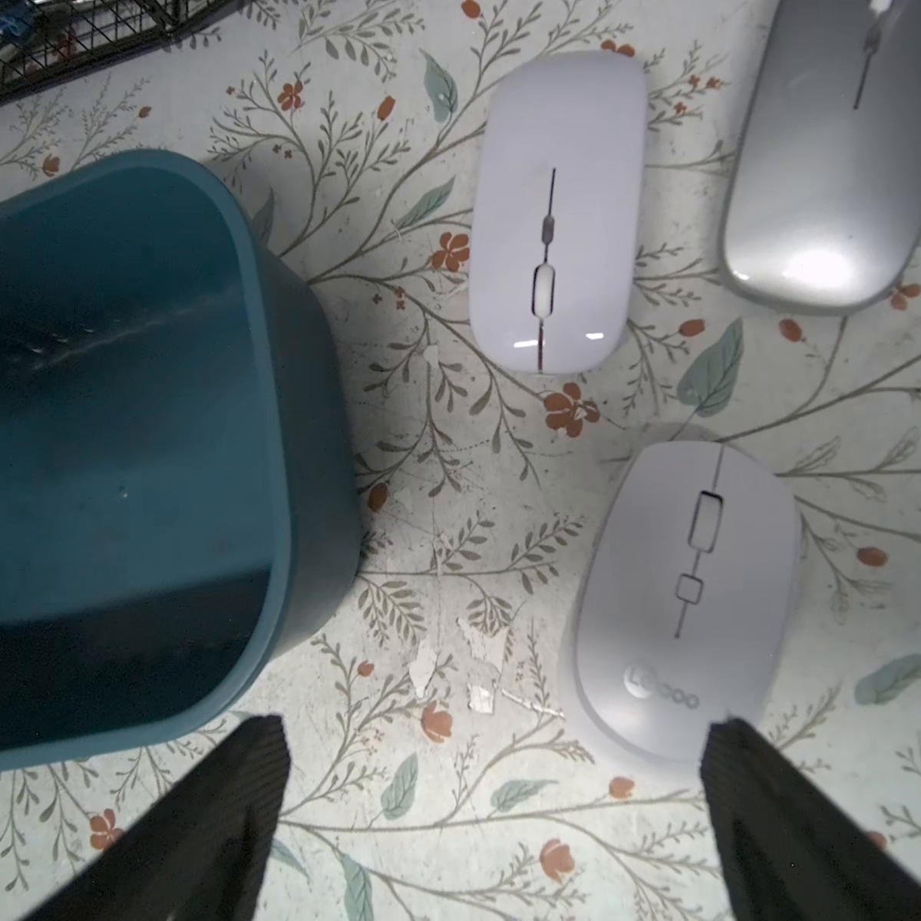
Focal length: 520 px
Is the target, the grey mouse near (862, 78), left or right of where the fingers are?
Right
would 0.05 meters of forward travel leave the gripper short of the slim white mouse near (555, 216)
Yes
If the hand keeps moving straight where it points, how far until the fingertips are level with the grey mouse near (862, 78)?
About 122 millimeters
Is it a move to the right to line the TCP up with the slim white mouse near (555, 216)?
Yes
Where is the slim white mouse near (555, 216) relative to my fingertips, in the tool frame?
17 millimeters right / 77 millimeters up / 125 millimeters forward
